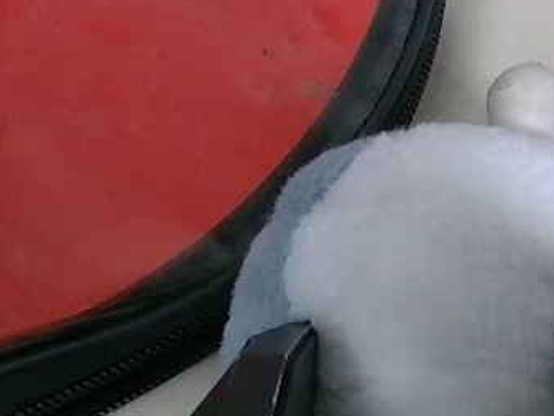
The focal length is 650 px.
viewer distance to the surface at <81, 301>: 13 centimetres
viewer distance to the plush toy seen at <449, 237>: 9 centimetres
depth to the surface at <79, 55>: 16 centimetres
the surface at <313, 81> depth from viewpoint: 15 centimetres
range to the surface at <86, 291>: 13 centimetres
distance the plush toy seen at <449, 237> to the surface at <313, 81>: 8 centimetres
